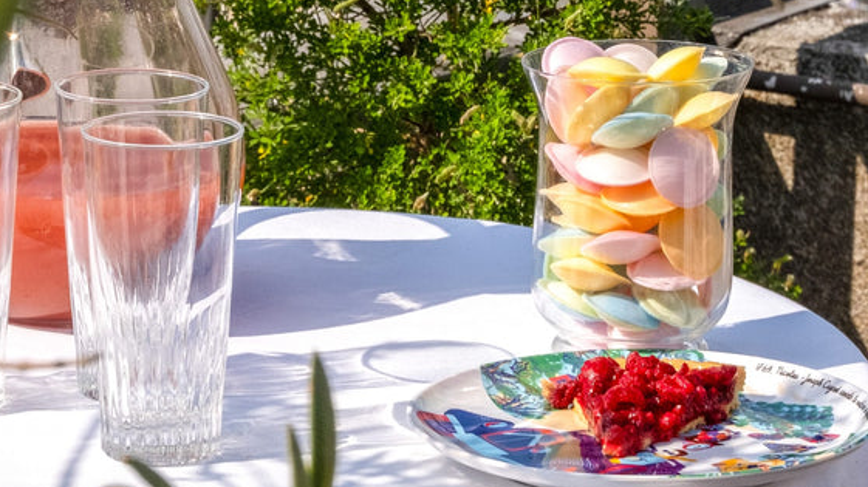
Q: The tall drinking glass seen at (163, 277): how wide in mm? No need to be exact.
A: 60
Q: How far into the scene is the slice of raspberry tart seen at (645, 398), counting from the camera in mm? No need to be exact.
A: 1031
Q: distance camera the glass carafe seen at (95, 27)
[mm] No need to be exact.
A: 1186
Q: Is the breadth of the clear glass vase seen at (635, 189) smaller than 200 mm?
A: Yep
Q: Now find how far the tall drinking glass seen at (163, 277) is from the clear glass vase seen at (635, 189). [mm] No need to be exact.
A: 258
